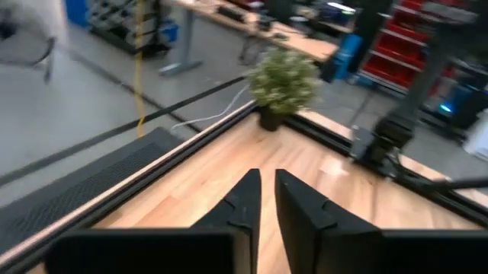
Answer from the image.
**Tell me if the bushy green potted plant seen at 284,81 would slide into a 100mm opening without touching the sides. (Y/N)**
N

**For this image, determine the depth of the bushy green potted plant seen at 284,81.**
approximately 579mm

